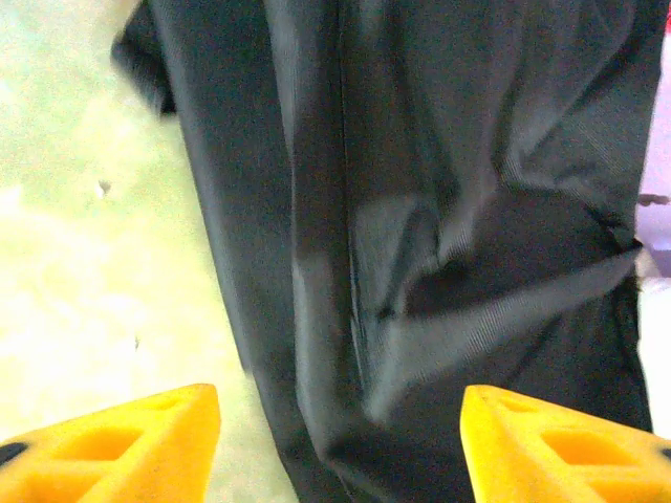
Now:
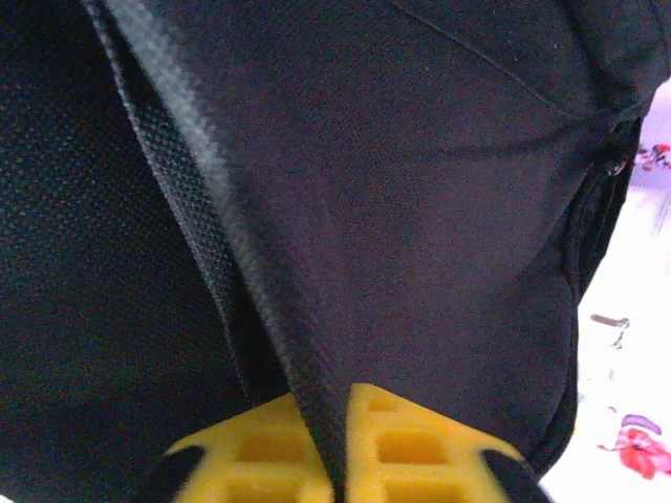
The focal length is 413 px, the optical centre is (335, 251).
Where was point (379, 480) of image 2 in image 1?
on the gripper
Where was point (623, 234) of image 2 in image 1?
out of view
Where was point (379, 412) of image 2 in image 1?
on the gripper
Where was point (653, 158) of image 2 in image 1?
out of view
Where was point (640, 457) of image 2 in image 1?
out of view
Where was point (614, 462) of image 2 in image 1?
out of view
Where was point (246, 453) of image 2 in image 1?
on the gripper
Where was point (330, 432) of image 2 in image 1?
on the gripper
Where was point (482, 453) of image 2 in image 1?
on the gripper
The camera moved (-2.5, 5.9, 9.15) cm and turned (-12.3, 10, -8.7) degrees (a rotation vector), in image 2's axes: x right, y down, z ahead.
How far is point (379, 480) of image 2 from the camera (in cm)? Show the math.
In image 1: it moves with the camera, so can't triangulate
Depth ≈ 5.7 cm
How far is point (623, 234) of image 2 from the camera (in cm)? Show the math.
In image 1: out of view, so can't triangulate
Depth ≈ 49.8 cm
